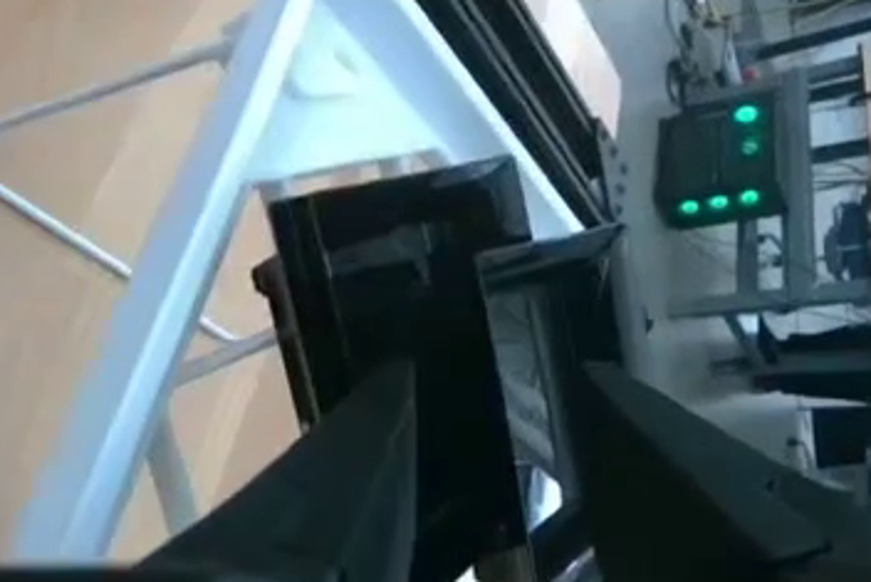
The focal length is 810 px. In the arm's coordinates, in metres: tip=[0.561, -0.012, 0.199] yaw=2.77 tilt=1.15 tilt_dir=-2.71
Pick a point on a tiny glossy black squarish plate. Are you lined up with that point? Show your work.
Tiny glossy black squarish plate: at (397, 295)
Where the gripper would land if it went straight down: (455, 409)
Error right in the image ≈ -0.008 m
Error up in the image ≈ 0.014 m
Image right, in the arm's axes = (cos(yaw), sin(yaw)) = (cos(2.77), sin(2.77)) = (-0.932, 0.363)
Image up, in the arm's axes = (-sin(yaw), cos(yaw)) = (-0.363, -0.932)
Move = error right × image right + error up × image up = -0.008 × (-0.932, 0.363) + 0.014 × (-0.363, -0.932) = (0.002, -0.016) m
Target = tip + move = (0.561, -0.012) + (0.002, -0.016) = (0.563, -0.028) m
Distance to move = √(0.002² + (-0.016)²) = 0.016 m
Lined up (within 0.02 m)? 0.016 < 0.02, so yes
